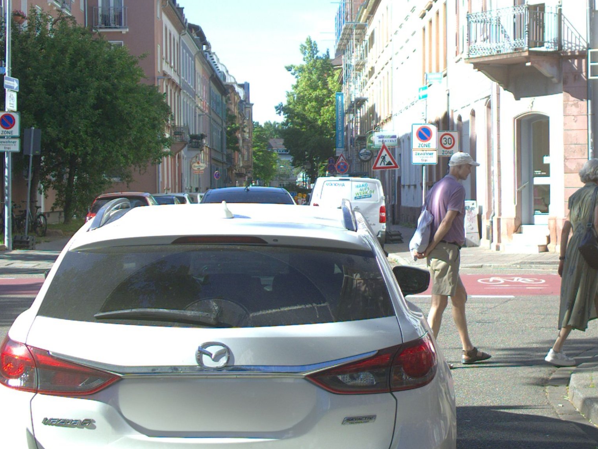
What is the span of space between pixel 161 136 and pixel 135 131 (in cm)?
97

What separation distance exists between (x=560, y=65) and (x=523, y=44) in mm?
1592

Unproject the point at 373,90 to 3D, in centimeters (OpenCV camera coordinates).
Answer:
(431, -769, 7806)

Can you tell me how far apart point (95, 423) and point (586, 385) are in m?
6.07

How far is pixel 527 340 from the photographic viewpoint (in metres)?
13.2

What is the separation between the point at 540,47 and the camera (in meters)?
27.9

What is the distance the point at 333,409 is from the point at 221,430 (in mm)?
388

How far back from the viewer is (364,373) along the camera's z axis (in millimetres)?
4561

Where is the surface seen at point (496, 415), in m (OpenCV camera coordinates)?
(1.35, 1.30, 9.23)

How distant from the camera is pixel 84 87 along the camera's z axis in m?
42.6

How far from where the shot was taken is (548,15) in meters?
33.1

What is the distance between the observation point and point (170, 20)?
69875mm

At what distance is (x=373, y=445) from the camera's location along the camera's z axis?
15.1ft

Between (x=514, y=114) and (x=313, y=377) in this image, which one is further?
(x=514, y=114)

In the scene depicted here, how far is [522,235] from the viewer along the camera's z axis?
29.9 m

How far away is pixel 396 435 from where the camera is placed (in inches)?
181

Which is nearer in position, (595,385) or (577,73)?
(595,385)

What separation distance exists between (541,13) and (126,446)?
2470 centimetres

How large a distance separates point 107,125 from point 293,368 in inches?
1520

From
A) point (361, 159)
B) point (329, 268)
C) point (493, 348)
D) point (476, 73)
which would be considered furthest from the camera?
point (361, 159)

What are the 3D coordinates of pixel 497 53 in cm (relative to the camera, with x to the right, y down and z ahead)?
(433, -370, 2923)

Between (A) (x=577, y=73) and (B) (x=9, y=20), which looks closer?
(A) (x=577, y=73)

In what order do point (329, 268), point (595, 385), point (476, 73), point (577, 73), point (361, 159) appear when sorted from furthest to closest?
point (361, 159) → point (476, 73) → point (577, 73) → point (595, 385) → point (329, 268)
